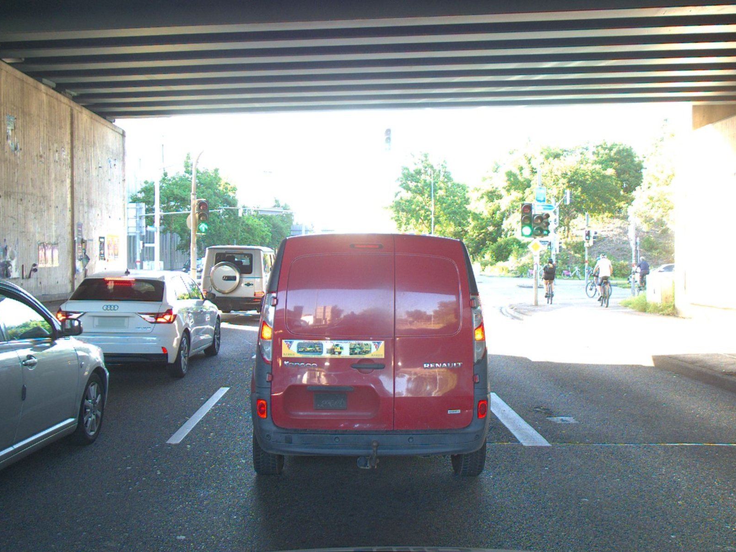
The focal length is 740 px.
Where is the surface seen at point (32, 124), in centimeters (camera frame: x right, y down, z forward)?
(-645, -278, 1434)

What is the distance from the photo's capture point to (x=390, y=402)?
5.07 m

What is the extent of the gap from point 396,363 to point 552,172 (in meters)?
67.7

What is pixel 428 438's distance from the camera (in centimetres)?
504

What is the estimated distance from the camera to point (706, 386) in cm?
983

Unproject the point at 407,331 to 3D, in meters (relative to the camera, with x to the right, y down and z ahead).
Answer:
(0.27, 0.36, 5.10)

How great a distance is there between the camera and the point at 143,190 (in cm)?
7440

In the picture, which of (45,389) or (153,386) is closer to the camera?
(45,389)

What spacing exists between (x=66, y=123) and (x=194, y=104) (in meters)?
3.45

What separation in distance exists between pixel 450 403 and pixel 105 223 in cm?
1522

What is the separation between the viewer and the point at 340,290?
5.12 meters

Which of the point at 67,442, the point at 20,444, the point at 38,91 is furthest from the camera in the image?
the point at 38,91

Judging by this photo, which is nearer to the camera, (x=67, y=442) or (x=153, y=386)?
(x=67, y=442)

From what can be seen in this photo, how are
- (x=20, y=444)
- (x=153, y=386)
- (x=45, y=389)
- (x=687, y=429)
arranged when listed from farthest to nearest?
(x=153, y=386)
(x=687, y=429)
(x=45, y=389)
(x=20, y=444)

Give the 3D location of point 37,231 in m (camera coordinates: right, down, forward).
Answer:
(-6.46, -0.83, 14.59)

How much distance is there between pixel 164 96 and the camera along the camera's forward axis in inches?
688

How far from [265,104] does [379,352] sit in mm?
14123

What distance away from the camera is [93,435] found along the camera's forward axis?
21.3 ft

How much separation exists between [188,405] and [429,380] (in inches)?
158

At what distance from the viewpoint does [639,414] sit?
26.4ft

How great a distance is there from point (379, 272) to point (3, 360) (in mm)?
2473

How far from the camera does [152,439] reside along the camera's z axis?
6.68 metres

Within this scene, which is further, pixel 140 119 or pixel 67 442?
pixel 140 119
